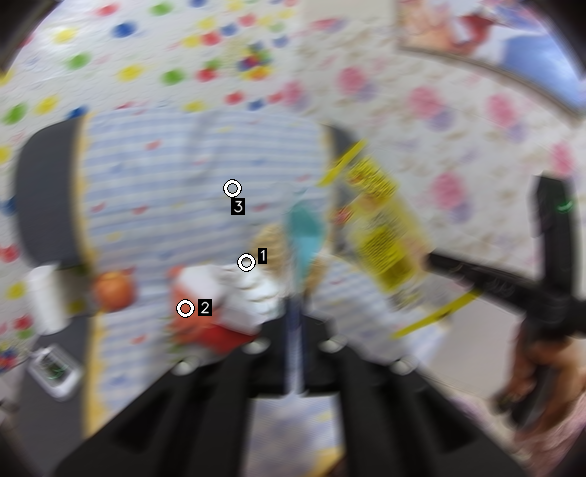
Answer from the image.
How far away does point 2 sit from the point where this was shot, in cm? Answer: About 27.1 centimeters
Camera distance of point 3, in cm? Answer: About 42.5 centimeters
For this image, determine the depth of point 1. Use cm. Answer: About 35.6 centimeters
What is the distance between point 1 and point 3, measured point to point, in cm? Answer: About 16.2 centimeters
